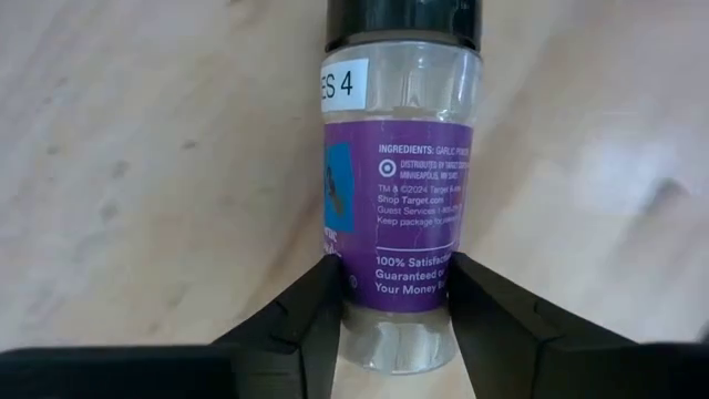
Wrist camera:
Q1. To get the tool pointing straight at the cap located at column 404, row 20, which way do I go and by how much (cm)? Return JSON. Count right and down as positive.
A1. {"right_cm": 0.1, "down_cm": -6.7}

Q2. What's the camera depth reading for the cap located at column 404, row 20 (cm)? Return JSON.
A2. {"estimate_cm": 8.3}

